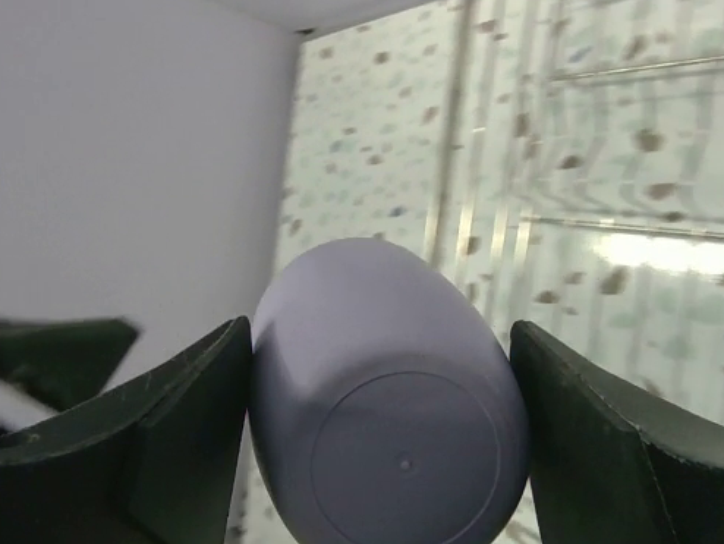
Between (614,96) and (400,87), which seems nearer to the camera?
(614,96)

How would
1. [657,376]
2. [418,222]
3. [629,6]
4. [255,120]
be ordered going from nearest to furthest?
[657,376] < [629,6] < [418,222] < [255,120]

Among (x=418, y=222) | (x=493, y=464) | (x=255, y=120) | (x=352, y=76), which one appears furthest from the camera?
(x=255, y=120)

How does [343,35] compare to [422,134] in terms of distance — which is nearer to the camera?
[422,134]

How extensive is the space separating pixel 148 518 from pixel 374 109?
59.5cm

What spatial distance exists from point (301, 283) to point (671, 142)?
338 millimetres

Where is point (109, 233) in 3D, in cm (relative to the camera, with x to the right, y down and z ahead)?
(-30.5, -4.6, 70.8)

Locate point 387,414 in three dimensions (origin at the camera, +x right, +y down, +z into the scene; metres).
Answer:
(0.005, 0.027, 0.111)

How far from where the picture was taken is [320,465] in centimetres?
11.2

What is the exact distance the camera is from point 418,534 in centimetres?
11.3

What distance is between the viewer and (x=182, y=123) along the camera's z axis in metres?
0.741

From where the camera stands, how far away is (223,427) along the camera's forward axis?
0.118m

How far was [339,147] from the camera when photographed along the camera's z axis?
2.256ft

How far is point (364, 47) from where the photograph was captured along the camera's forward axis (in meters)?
0.659

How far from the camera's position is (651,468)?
64 mm

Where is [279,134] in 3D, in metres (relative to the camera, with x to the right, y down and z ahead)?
(-0.117, -0.196, 0.823)

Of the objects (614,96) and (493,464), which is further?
(614,96)

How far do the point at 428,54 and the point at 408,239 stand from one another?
18.7 centimetres

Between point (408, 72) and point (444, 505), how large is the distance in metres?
0.549

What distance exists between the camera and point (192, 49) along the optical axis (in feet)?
2.406

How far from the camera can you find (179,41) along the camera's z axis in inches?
28.43

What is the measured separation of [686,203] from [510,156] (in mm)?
155

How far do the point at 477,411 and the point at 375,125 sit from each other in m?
0.557
